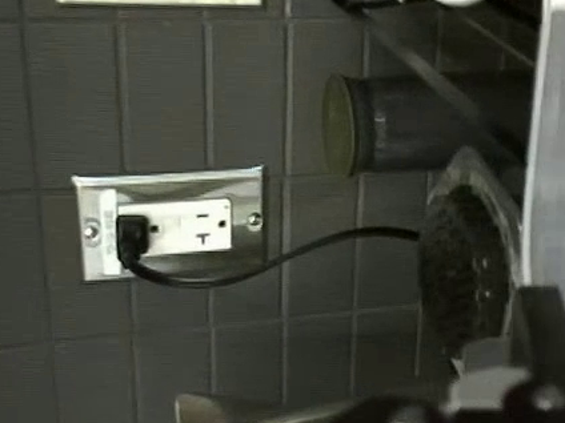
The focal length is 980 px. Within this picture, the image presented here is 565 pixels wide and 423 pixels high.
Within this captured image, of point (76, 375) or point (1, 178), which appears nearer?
point (1, 178)

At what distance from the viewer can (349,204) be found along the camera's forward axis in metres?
0.641

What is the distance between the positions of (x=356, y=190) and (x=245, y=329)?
0.388ft

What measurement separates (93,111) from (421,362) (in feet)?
0.932

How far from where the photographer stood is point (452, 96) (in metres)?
0.411

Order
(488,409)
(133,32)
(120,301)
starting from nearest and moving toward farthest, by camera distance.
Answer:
(488,409) < (133,32) < (120,301)

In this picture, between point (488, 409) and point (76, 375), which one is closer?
point (488, 409)

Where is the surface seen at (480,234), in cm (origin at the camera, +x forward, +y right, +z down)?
(38.0, 7.8, 0.9)

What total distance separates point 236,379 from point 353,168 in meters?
0.211

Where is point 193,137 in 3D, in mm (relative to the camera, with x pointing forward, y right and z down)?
(605, -52, -44)

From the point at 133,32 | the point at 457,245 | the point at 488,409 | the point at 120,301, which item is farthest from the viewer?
the point at 120,301

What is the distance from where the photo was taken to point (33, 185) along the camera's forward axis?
59.6 centimetres

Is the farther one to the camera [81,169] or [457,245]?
[81,169]

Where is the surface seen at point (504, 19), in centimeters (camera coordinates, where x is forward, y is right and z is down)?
(51.1, 11.7, -10.2)

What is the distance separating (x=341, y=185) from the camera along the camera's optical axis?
63.5cm

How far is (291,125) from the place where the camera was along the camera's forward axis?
614 millimetres

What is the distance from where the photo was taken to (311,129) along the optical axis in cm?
61.8

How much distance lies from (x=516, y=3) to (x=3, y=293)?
34.6cm

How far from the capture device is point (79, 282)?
0.622 meters

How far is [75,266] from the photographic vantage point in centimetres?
61.8

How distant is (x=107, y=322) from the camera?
0.635 metres

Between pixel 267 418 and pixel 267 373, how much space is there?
159 mm

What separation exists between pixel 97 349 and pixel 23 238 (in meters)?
0.087
